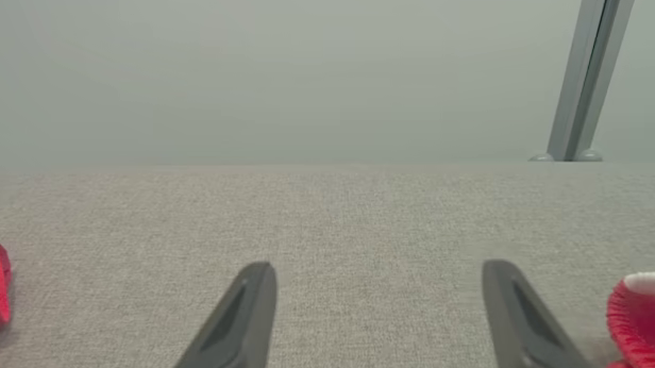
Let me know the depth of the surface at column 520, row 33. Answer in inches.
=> 24.6 inches.
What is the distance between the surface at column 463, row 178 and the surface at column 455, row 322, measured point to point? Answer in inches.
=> 6.6 inches.
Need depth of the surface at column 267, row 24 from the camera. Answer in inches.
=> 24.7 inches.
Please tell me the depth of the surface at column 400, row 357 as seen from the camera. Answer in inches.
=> 8.2 inches.
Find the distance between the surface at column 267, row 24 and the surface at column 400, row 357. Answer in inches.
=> 19.6 inches.
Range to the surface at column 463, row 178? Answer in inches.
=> 14.7 inches.
